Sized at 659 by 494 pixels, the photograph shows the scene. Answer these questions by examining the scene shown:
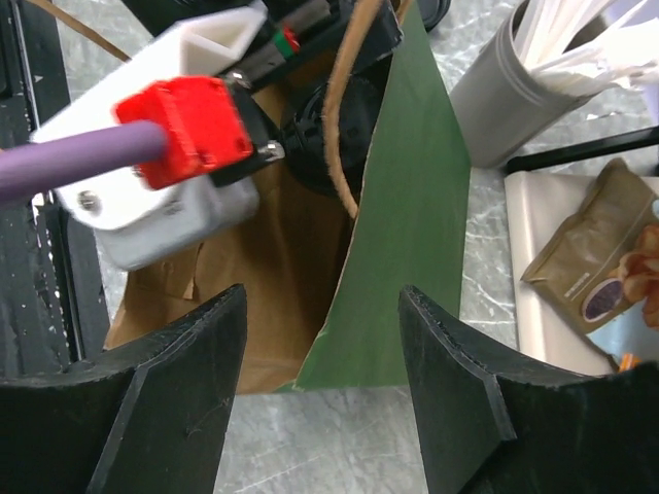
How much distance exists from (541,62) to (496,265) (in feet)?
0.71

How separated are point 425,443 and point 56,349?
0.40 metres

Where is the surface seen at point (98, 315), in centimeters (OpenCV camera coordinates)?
(-23.2, 6.9, 39.1)

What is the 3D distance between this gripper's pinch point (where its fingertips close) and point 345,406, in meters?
0.30

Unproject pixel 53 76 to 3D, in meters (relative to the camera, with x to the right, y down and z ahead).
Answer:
(-0.305, -0.180, 0.430)

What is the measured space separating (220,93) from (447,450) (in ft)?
0.29

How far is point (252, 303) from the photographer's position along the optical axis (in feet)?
0.96

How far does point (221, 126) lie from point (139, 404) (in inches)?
2.15

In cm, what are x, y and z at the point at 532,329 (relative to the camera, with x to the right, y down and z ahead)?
(21.0, 9.2, 43.2)

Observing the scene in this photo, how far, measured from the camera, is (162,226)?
10.3 cm

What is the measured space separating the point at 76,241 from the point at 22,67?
0.663 ft

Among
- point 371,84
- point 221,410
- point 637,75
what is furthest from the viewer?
point 637,75

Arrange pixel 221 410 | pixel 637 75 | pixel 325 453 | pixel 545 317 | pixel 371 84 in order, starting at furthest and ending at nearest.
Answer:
1. pixel 545 317
2. pixel 325 453
3. pixel 637 75
4. pixel 371 84
5. pixel 221 410

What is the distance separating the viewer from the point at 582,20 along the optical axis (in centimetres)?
34.6

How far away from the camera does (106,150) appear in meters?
0.07

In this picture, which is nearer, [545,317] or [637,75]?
[637,75]

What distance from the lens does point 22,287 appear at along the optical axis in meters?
0.38

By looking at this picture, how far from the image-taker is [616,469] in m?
0.04

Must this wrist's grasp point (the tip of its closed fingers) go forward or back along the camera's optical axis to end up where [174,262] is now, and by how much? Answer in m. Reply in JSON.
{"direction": "forward", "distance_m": 0.093}

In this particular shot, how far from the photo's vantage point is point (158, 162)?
0.247ft

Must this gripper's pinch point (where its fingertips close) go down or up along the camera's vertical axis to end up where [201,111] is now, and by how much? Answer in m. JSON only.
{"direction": "up", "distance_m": 0.044}

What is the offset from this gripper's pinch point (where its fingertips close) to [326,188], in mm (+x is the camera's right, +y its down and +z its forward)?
(-1, -55, 114)

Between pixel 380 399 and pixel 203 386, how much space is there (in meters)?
0.35

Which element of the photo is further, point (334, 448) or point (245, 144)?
point (334, 448)

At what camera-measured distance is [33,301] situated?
38.0 cm

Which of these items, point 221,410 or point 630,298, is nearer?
point 221,410

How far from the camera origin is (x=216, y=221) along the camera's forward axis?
101 millimetres
